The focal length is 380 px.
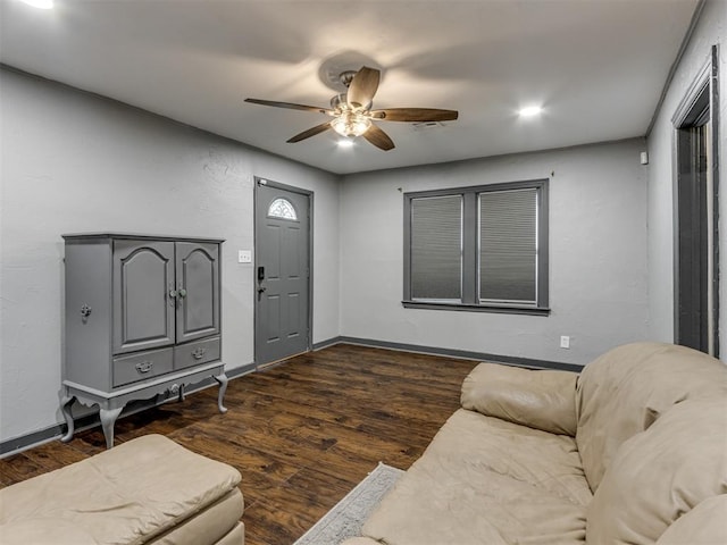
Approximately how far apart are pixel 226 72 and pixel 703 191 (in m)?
3.11

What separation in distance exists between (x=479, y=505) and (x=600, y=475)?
43cm

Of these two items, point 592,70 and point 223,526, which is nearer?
point 223,526

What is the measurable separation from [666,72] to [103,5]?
339 cm

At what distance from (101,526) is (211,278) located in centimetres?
215

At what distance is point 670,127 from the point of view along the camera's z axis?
266cm

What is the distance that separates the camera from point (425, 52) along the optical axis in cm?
233

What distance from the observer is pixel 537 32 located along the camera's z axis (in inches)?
84.5

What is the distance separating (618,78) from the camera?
2680 mm

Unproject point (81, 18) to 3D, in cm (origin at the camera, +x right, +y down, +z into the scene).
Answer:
(-148, -134, 201)

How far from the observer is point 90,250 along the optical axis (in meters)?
2.56

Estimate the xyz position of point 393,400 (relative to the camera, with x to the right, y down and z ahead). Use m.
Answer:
(0.27, 1.16, 3.45)

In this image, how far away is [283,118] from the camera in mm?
3385

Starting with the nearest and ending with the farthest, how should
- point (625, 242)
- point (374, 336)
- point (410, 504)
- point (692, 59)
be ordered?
1. point (410, 504)
2. point (692, 59)
3. point (625, 242)
4. point (374, 336)

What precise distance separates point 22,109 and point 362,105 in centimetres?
227

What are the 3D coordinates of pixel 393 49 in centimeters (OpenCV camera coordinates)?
(18, -134, 229)

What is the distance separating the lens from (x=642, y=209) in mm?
3934

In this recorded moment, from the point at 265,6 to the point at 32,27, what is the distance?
1.32 metres

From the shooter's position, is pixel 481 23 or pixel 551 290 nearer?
pixel 481 23

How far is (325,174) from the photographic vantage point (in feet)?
17.9

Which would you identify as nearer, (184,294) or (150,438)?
(150,438)

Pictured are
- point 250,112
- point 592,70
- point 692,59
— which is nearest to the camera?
point 692,59

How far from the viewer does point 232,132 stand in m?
3.77
